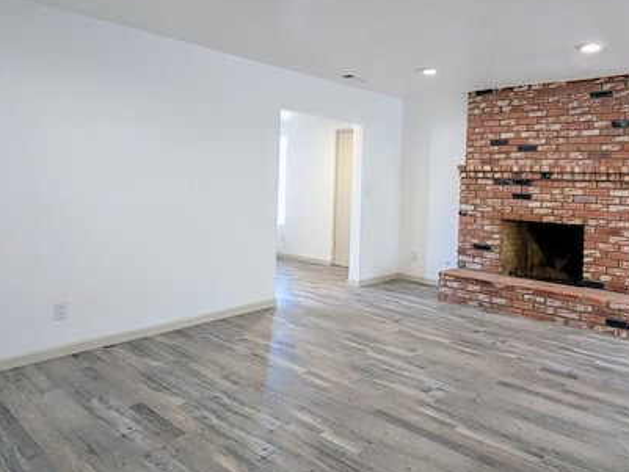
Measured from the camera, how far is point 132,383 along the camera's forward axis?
3.20m

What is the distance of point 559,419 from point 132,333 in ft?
10.1

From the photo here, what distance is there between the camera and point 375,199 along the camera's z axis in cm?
611

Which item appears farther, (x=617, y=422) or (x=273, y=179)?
(x=273, y=179)

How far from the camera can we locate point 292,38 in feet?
11.9

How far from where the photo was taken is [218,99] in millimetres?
4278

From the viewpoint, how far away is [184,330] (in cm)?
426

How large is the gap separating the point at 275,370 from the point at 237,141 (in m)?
2.14

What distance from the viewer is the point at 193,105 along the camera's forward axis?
13.5 ft

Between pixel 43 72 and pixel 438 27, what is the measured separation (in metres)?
2.74

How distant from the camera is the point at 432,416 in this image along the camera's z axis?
2769mm

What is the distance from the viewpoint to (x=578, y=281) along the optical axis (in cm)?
498

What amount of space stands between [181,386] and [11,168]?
179cm

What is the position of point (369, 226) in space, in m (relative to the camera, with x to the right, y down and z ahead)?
(0.70, -0.14, 6.04)

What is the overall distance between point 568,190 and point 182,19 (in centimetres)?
401

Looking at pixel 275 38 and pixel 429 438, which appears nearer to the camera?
pixel 429 438

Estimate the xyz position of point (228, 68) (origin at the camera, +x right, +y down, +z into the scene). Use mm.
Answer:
(-779, -1542, 4291)

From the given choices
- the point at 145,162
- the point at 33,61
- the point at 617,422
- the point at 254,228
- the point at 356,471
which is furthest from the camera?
the point at 254,228

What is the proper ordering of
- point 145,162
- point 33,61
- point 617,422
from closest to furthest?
point 617,422, point 33,61, point 145,162

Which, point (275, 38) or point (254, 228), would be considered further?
point (254, 228)

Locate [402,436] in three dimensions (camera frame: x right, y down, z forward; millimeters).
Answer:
(456, 1004, 2557)

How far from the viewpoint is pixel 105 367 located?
11.3 feet

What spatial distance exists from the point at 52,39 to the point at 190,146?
126 cm
